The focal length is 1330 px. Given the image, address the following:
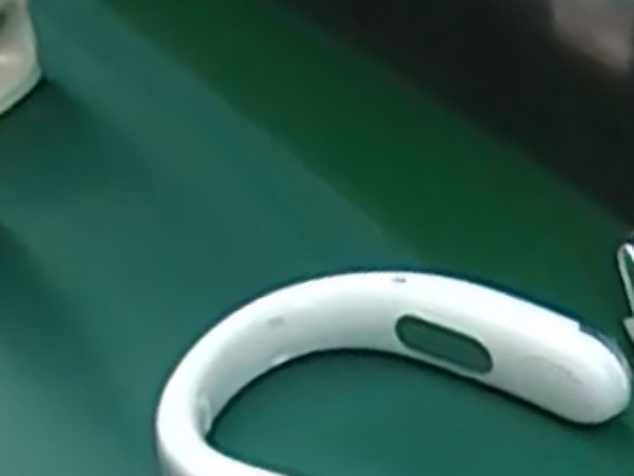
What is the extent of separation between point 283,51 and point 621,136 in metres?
1.079

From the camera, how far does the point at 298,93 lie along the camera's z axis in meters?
1.235

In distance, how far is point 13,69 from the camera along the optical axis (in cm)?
100.7

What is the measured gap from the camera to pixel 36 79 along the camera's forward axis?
1030mm

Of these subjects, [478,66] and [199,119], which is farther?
[478,66]

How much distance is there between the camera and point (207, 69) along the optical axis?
126.3cm

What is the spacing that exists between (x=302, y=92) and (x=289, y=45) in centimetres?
4.5

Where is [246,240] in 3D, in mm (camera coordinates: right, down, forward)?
(-53, 2, 1016)

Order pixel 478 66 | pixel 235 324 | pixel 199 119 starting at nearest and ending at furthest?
pixel 235 324 < pixel 199 119 < pixel 478 66

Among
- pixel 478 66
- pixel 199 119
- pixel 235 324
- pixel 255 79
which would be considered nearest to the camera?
pixel 235 324

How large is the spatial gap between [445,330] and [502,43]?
1.398 m

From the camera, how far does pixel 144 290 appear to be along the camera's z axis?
101.9 cm

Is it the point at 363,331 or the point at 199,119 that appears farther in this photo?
the point at 199,119

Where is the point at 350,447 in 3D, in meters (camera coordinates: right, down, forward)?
(0.018, 0.114, 0.725)

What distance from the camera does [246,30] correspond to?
1.240m

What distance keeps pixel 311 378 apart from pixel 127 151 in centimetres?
34.2

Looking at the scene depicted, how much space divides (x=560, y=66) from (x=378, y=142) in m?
0.921

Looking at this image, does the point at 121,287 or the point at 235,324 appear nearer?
the point at 235,324

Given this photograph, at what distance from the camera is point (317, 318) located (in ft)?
2.382

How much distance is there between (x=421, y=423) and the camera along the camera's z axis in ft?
2.357

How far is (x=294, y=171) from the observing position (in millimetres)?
1020

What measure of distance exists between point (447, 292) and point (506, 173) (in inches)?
21.24

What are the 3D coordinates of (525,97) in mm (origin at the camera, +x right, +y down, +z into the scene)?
(333, -225, 2107)
